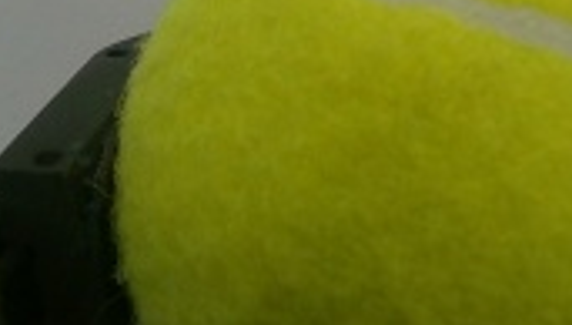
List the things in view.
Tennis ball, black gripper part, plain grey background
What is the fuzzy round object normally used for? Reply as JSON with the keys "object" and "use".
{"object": "tennis ball", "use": "playing tennis"}
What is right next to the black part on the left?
A yellow tennis ball
Which is the more distant of the spot at pixel (x=38, y=102) and the ball @ (x=459, y=172)? Reply in plain English.
Looking at the spot at pixel (x=38, y=102) and the ball @ (x=459, y=172), the one further back is the spot at pixel (x=38, y=102).
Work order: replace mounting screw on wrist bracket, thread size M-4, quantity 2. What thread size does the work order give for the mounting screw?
The work order gives a thread size of M-4.
Is it more than 6 centimeters from the camera to the spot at pixel (x=342, y=242)? Write 1 for yes and 0 for no.
0
